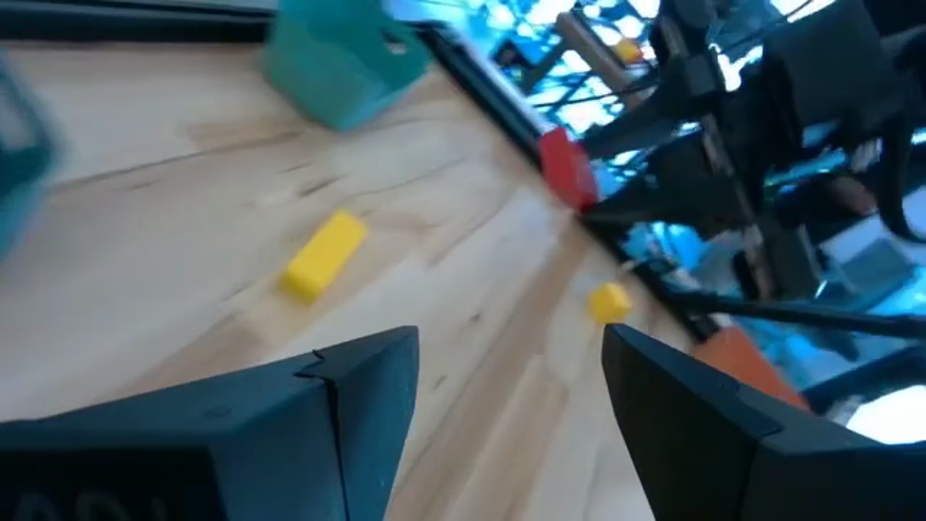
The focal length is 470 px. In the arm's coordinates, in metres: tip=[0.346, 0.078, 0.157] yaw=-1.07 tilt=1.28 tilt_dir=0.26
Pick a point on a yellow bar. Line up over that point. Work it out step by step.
Yellow bar: pixel (321, 256)
Spot straight below the gripper: below the picture
Error right in the picture: about -0.015 m
Error up in the picture: about 0.152 m
Picture right, in the arm's axes = (cos(yaw), sin(yaw)) = (cos(-1.07), sin(-1.07)) = (0.480, -0.877)
Picture up, in the arm's axes = (-sin(yaw), cos(yaw)) = (0.877, 0.480)
Move = error right * picture right + error up * picture up = -0.015 * (0.480, -0.877) + 0.152 * (0.877, 0.480) = (0.126, 0.086) m
Target = tip + move = (0.346, 0.078) + (0.126, 0.086) = (0.472, 0.164) m
Distance to move = sqrt(0.126^2 + 0.086^2) = 0.153 m
Lined up to begin with (within 0.02 m)? 0.153 >= 0.02, so no
